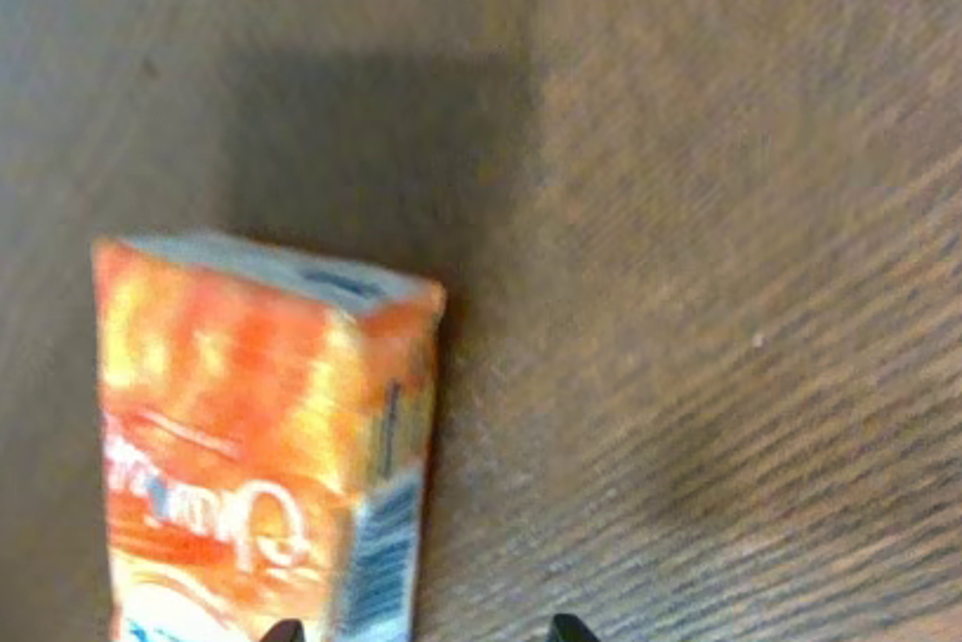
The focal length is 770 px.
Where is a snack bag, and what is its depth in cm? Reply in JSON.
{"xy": [267, 341], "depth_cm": 10.3}
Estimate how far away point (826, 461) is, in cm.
8.9
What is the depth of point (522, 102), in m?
0.10
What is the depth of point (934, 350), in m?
0.08
